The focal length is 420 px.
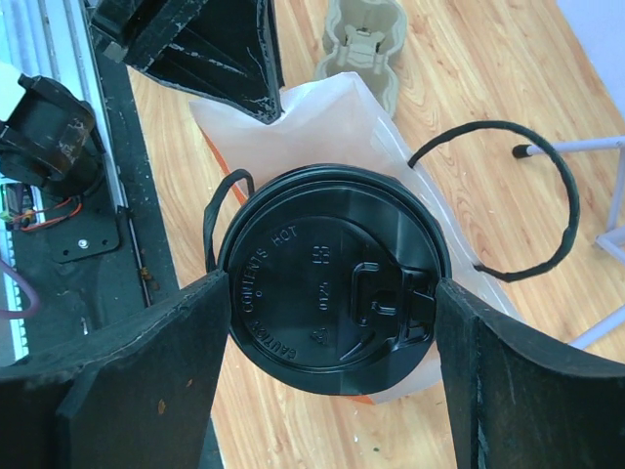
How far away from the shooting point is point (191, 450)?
116 mm

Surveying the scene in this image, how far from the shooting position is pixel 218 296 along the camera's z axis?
13.6 cm

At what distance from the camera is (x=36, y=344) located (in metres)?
0.454

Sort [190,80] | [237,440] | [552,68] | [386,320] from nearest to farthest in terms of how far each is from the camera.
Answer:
1. [386,320]
2. [190,80]
3. [237,440]
4. [552,68]

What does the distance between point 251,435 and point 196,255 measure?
20.7 cm

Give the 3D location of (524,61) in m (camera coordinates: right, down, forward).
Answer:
(0.342, -0.279, 0.642)

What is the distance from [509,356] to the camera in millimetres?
75

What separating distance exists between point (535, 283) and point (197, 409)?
1.709 ft

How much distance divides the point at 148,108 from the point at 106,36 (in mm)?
403

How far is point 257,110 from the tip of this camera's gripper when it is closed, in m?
0.132

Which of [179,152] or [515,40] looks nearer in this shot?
[179,152]

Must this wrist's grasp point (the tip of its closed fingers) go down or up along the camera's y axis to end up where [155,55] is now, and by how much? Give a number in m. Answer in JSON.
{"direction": "up", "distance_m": 0.096}

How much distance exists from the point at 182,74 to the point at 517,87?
0.582m

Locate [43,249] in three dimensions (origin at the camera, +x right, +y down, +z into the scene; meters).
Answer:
(-0.294, 0.017, 0.484)

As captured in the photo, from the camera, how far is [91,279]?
0.480 m

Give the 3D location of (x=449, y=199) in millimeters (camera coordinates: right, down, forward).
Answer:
(186, -47, 552)

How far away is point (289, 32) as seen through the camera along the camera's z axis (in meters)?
0.614

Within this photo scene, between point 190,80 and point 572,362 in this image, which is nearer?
point 572,362

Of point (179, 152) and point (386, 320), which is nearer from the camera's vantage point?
point (386, 320)

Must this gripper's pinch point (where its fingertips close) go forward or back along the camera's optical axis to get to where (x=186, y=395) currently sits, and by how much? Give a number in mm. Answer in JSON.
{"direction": "back", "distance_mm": 38}

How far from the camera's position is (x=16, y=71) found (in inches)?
14.60

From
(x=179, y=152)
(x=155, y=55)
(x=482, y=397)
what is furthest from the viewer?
(x=179, y=152)

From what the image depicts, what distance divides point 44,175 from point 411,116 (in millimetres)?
445

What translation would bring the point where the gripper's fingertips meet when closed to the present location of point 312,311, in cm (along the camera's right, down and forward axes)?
(-0.7, 1.0, 0.0)

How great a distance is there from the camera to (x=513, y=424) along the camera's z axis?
0.072m

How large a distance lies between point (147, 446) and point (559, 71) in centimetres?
76.7

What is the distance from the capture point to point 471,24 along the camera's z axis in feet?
2.148
